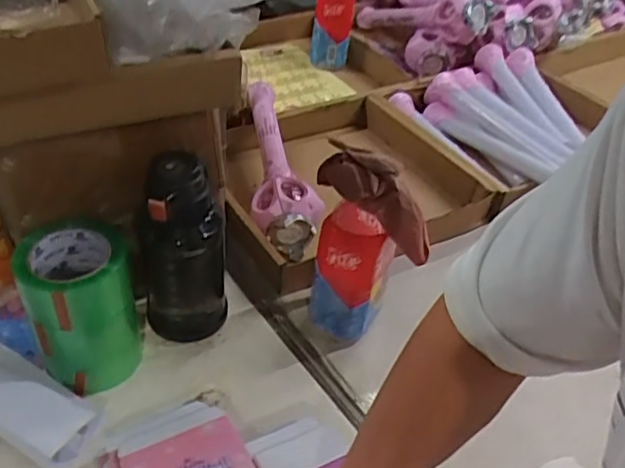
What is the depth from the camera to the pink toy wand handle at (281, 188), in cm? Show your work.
Opposite edges: (247, 90), (313, 238)
Actual size across the view ≈ 24.5 cm
Apparent size = √((313 − 247)² + (238 − 90)²) = 162 px
Focal length ≈ 620 px
Distance = focal length × actual size / apparent size = 620 × 24.5 / 162 = 93.8 cm
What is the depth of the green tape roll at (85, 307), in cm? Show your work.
Opposite edges: (59, 221), (102, 392)
Actual size across the view ≈ 18.8 cm
Apparent size = √((102 − 59)² + (392 − 221)²) = 176 px
Distance = focal length × actual size / apparent size = 620 × 18.8 / 176 = 66.2 cm
